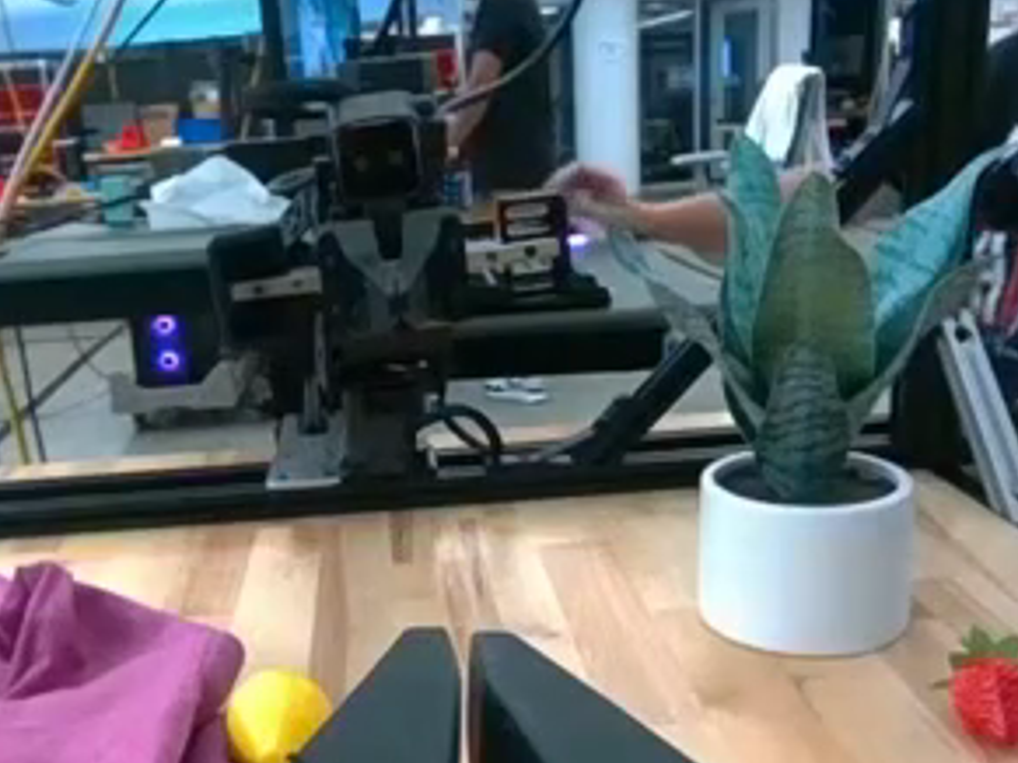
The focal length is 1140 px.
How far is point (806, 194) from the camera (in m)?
0.48
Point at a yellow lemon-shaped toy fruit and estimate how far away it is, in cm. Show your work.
Position in the image: (281, 708)
Edges: (234, 761), (302, 676)
Span in pixels = √((302 − 234)² + (761 − 676)²) = 109 px
True span ≈ 4.0 cm
Depth = focal length × true span ÷ span in pixels = 1140 × 4.0 ÷ 109 = 41.8 cm
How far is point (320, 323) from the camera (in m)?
0.74
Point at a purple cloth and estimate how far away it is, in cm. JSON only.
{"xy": [1, 698], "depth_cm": 50.4}
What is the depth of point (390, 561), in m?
0.66
